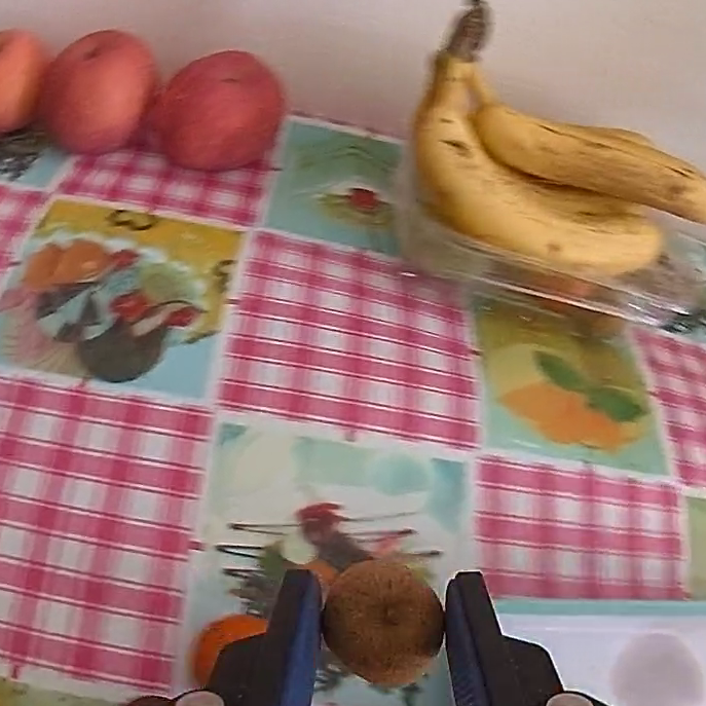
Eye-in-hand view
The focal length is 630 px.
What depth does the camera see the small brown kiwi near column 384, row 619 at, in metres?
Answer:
0.116 m from the camera.
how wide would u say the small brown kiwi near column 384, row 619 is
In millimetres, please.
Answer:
26 mm wide.
